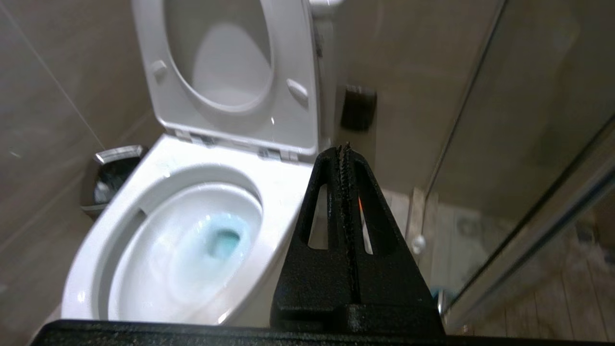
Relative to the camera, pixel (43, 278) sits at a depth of 85.9 cm.
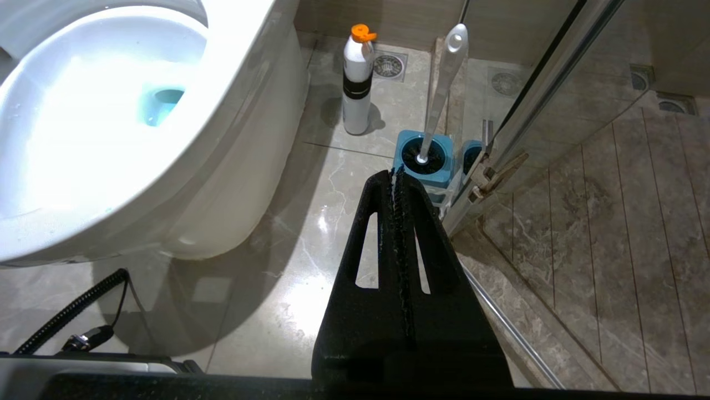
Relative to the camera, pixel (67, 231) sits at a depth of 32.1 cm.
